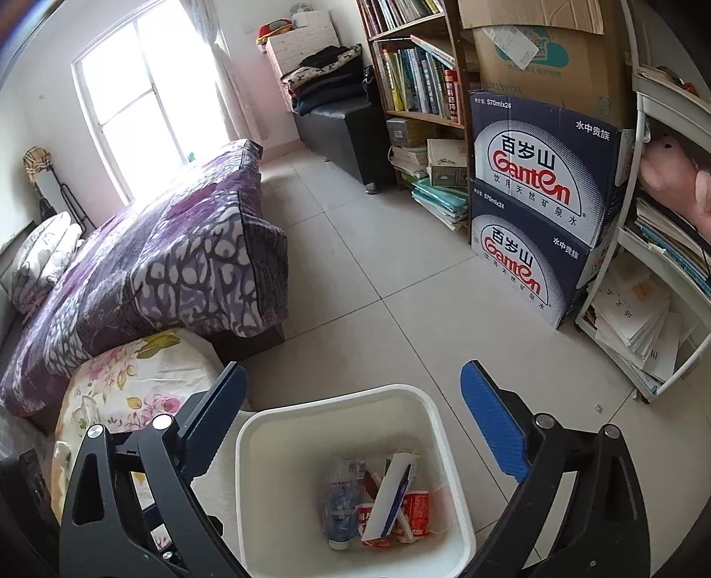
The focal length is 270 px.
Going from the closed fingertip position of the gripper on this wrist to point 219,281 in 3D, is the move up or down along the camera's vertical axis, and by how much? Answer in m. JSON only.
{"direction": "up", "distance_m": 0.053}

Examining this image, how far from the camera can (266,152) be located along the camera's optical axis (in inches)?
82.38

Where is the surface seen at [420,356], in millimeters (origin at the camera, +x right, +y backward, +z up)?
(143, -583, -145)

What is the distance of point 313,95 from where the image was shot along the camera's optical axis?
1.31m

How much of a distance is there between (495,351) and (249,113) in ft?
7.63

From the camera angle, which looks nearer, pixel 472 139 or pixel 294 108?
pixel 472 139

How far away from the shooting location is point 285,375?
623 mm

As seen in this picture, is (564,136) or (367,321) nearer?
(564,136)

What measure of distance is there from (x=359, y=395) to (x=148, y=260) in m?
0.51

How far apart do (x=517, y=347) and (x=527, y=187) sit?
13.80 inches

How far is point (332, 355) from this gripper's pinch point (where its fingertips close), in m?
0.52

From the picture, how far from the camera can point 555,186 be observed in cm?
39.1

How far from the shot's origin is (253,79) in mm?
1648

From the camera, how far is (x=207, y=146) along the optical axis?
1.97 m

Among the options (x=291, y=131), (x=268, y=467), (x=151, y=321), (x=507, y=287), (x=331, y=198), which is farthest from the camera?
(x=291, y=131)

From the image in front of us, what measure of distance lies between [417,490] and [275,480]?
0.24 meters

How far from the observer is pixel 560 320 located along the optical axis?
0.50 meters

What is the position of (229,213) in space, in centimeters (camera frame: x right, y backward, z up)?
(-25.9, -50.8, 15.8)

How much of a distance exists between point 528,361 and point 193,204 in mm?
901

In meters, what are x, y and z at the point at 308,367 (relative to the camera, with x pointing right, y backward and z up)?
(-0.111, -0.628, -0.181)

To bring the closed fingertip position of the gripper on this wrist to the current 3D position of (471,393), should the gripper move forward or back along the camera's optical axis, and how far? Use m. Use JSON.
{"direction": "back", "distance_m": 0.034}

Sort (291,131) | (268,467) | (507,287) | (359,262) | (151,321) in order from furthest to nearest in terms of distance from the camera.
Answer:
(291,131), (359,262), (507,287), (151,321), (268,467)

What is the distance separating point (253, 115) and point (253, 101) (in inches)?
5.05

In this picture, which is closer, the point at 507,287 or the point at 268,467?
the point at 268,467

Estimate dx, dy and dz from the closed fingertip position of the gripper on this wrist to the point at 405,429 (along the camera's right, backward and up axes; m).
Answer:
(0.064, -0.191, -0.144)

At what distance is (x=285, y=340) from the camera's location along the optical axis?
0.70 metres

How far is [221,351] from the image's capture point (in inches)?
25.01
